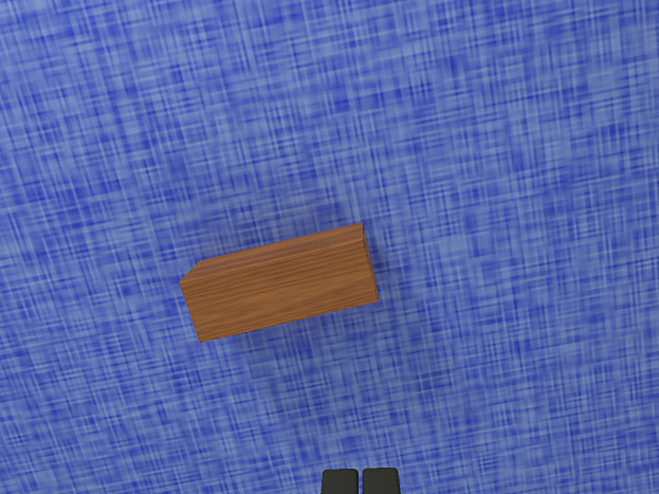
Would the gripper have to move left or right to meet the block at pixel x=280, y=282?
Left.
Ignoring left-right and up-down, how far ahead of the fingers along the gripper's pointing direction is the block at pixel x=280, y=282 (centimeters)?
25.1 cm.
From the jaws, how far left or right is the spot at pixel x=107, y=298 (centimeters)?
Left by 19.8 cm.
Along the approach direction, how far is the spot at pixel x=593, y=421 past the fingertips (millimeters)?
307 mm.
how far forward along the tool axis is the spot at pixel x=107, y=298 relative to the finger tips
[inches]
12.0 in.
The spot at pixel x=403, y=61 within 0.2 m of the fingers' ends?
Nope.
